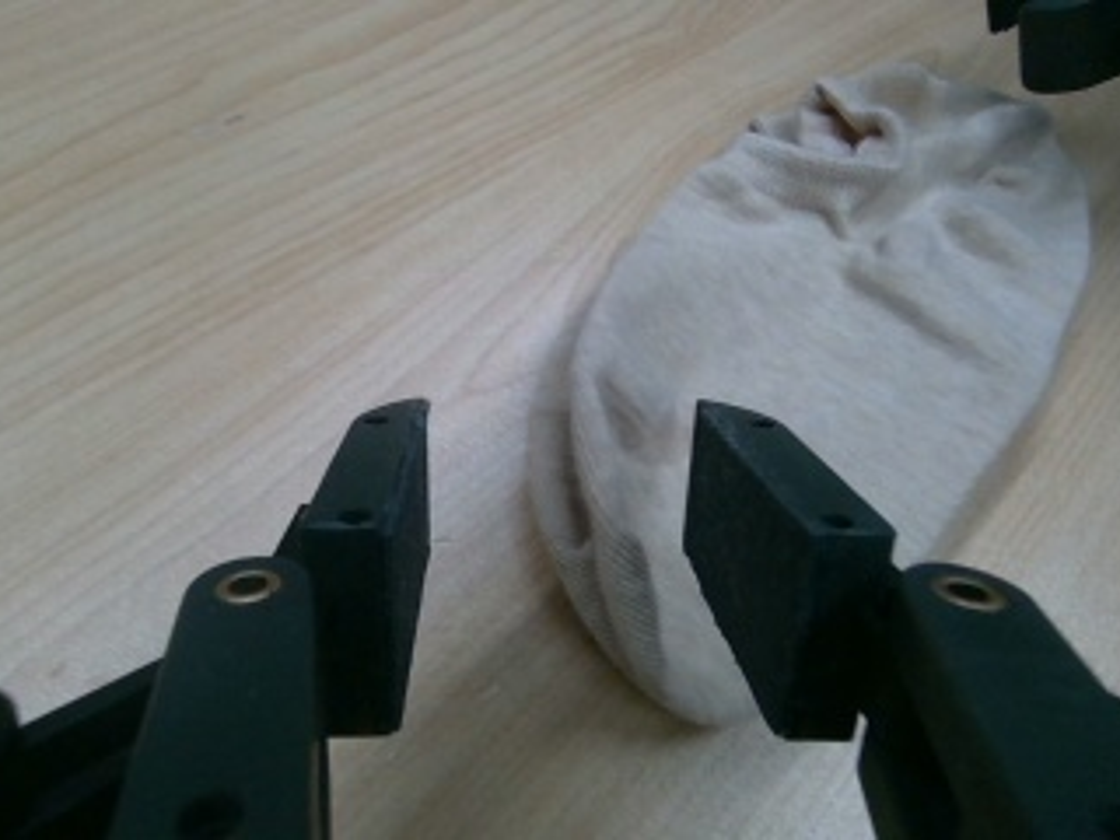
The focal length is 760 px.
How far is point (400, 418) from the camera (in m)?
0.099
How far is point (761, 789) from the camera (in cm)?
12.2
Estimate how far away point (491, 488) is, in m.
0.148
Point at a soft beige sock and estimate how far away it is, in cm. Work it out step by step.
Position in the image: (838, 292)
Opposite edges: (646, 232), (963, 502)
Size in the image = sqrt((963 - 646)^2 + (502 - 232)^2) = 416 px
True size: about 8.8 cm
Distance from the camera = focal length * true size / size in the image = 760 * 8.8 / 416 = 16.1 cm
